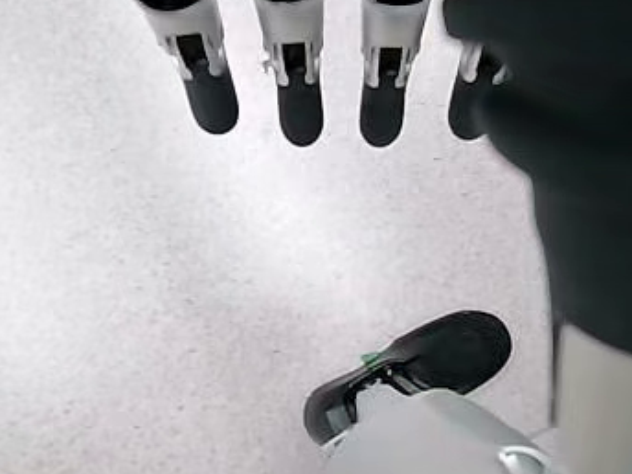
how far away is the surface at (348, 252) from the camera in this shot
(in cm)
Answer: approx. 51.2 centimetres
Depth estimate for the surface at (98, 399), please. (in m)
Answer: approx. 0.475 metres
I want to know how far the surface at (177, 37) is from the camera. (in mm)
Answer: approx. 151 millimetres
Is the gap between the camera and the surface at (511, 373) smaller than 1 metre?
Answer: yes
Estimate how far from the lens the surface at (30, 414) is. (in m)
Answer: approx. 0.472 metres
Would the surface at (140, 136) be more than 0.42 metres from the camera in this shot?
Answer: yes
